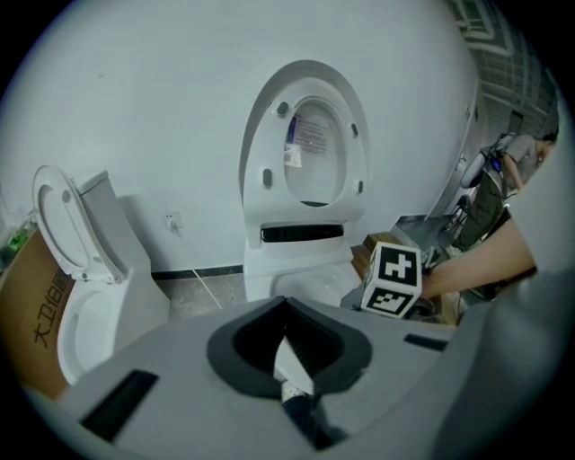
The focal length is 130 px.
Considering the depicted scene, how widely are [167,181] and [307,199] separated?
0.508m

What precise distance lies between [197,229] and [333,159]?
616 millimetres

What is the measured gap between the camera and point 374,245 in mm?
994

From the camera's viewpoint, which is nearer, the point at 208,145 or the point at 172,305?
the point at 208,145

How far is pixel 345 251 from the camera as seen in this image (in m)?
0.501

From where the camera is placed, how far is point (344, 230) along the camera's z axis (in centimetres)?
48.2

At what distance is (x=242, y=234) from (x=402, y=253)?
2.017 feet

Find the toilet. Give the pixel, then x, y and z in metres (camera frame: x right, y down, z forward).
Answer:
[296, 265], at (0.028, 0.112, 0.424)

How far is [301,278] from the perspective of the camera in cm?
54.7

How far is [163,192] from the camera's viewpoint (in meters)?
0.393

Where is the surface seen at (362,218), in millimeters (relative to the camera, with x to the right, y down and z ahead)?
(519, -81, 863)

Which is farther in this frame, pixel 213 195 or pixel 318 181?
pixel 213 195

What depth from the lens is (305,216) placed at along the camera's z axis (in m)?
0.383

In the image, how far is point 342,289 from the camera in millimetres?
481

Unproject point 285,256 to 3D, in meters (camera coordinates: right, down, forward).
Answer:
(-0.006, 0.082, 0.420)

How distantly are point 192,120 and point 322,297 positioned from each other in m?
0.793

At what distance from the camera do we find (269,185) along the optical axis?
305mm

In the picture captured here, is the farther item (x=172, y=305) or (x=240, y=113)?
(x=172, y=305)
